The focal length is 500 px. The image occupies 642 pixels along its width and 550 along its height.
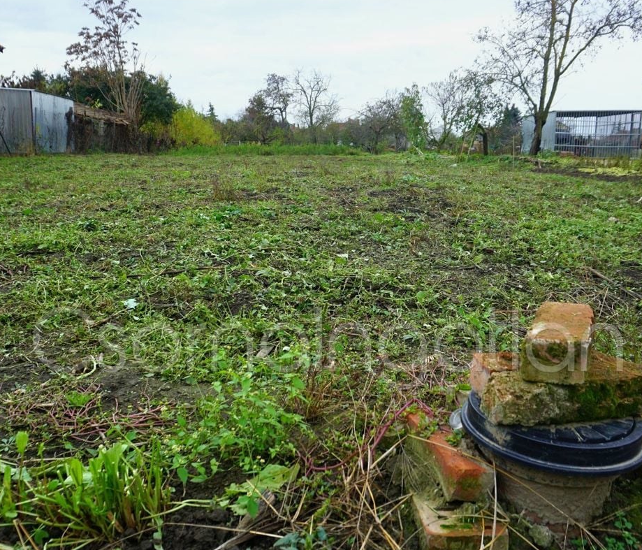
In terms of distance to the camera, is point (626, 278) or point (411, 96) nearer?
point (626, 278)

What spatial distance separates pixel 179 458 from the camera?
1.37 meters

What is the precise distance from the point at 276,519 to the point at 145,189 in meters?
6.28

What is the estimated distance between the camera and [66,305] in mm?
2758

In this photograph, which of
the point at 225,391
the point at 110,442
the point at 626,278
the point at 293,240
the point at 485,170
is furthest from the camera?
the point at 485,170

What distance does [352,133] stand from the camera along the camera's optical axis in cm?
2745

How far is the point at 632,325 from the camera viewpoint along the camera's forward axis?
263cm

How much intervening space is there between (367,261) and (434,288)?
654 millimetres

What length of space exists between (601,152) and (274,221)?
18650mm

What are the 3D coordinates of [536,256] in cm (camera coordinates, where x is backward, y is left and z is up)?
(-372, -163, 14)

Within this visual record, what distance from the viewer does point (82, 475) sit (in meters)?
1.27

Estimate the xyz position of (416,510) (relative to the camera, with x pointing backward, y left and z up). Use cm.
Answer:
(-123, -24, -59)

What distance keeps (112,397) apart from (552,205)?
5.47 metres

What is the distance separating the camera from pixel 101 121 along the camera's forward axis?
1680cm

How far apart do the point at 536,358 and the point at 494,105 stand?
62.1ft

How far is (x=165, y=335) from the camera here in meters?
2.43

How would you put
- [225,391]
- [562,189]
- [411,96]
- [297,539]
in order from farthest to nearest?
1. [411,96]
2. [562,189]
3. [225,391]
4. [297,539]

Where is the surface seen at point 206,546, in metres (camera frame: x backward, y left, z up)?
(-1.20, 0.27, -0.65)

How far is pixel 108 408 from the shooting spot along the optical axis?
1.82 meters

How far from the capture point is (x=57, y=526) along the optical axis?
4.05ft

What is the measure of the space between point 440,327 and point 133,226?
10.1 ft

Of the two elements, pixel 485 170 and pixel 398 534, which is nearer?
pixel 398 534

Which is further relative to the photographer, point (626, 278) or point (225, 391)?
point (626, 278)
